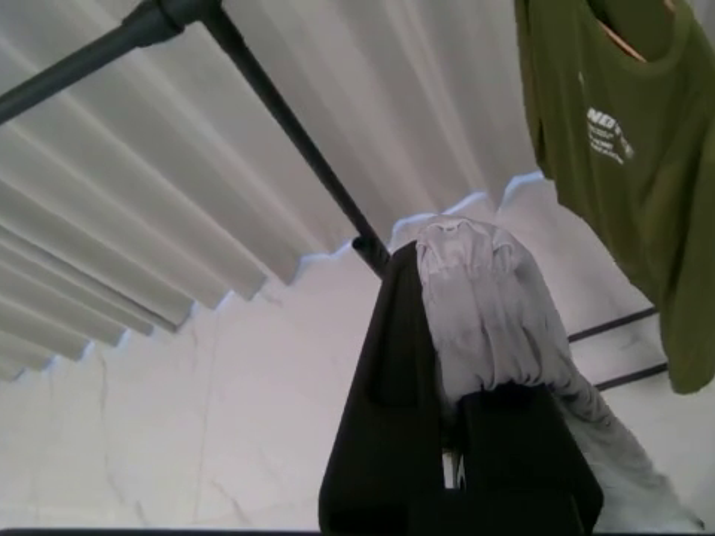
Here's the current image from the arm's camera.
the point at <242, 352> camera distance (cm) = 170.2
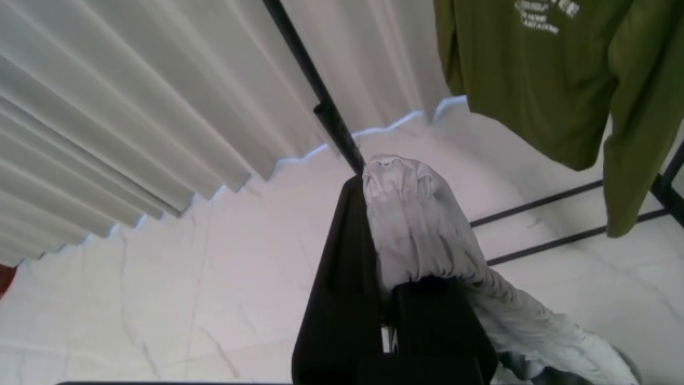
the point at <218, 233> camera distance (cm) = 159.6
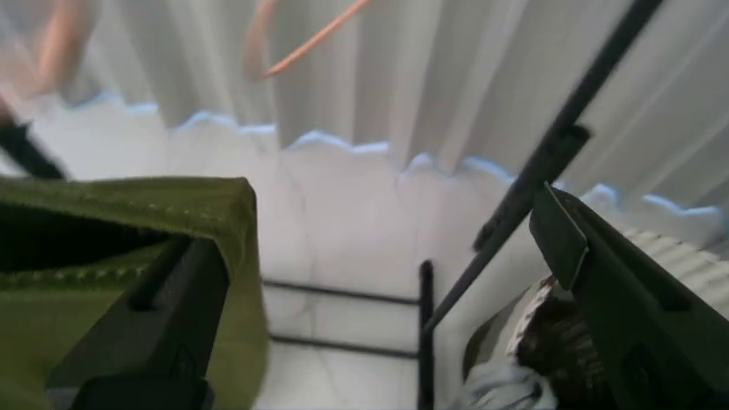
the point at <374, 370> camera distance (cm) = 93.3
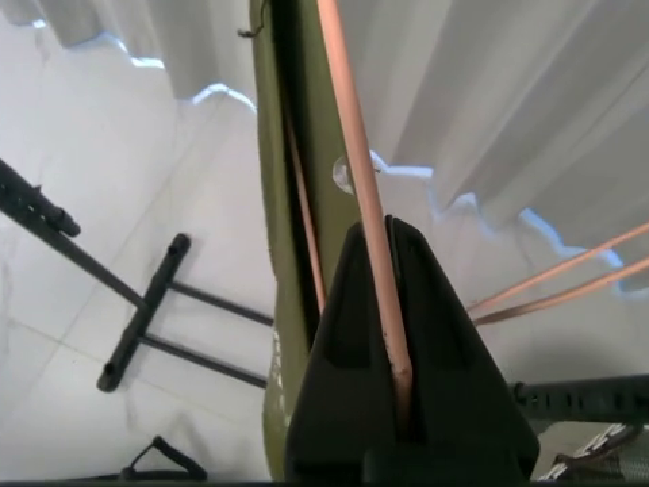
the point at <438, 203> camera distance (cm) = 123.1
